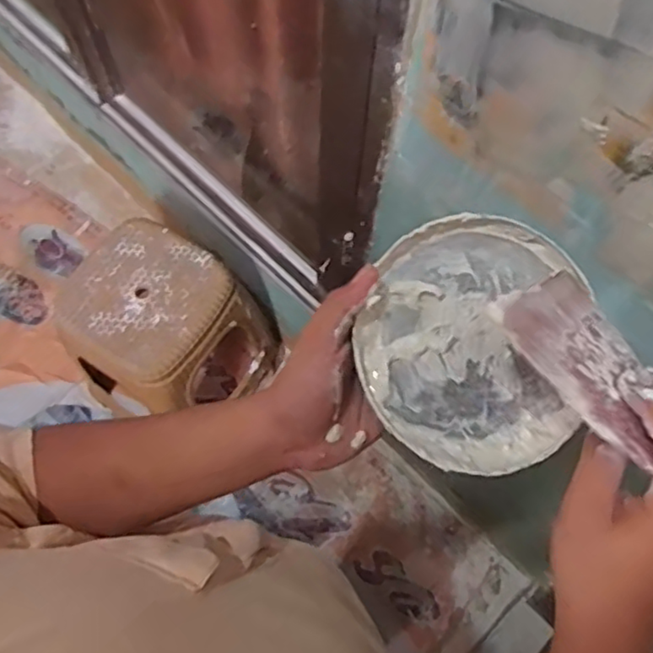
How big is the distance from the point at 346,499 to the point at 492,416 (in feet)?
3.676

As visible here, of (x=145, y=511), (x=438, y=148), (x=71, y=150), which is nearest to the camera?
(x=145, y=511)

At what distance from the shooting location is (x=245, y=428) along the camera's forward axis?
384 mm

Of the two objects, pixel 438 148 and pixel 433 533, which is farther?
pixel 433 533

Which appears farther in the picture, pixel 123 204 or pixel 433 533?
pixel 123 204

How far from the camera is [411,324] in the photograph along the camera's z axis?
0.394 m

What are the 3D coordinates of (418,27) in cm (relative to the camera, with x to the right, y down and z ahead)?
(7.3, -23.8, 51.2)

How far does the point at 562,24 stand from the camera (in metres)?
0.420

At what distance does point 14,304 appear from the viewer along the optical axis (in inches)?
61.86

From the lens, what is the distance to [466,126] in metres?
0.551

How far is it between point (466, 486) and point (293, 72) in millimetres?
969

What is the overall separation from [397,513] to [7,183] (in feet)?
4.396

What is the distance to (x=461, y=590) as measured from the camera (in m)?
1.385

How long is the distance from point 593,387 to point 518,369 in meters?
0.082

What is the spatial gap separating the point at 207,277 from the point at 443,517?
0.764 metres

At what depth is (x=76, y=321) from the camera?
3.785ft

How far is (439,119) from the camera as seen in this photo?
0.571 meters

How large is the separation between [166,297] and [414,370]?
2.786ft

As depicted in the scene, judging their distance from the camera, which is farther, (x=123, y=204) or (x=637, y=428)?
(x=123, y=204)

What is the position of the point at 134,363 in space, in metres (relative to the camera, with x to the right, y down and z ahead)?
(-0.343, 0.066, 1.149)

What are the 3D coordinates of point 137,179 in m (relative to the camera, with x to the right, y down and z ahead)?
(-0.473, -0.369, 1.613)

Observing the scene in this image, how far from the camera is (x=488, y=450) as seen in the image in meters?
0.387

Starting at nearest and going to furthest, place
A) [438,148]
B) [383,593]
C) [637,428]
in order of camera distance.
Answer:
1. [637,428]
2. [438,148]
3. [383,593]
